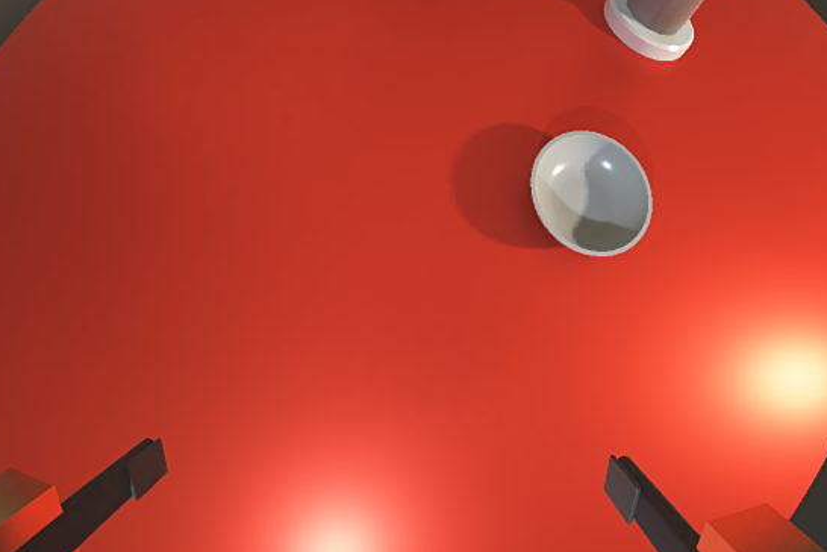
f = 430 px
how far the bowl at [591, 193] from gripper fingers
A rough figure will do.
10 inches.
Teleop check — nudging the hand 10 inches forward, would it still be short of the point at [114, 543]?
Nope.
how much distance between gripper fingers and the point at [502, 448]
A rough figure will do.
8 inches.
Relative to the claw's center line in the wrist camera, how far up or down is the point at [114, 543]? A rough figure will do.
8 inches down.
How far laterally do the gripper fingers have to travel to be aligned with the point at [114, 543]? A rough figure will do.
10 inches to the left.
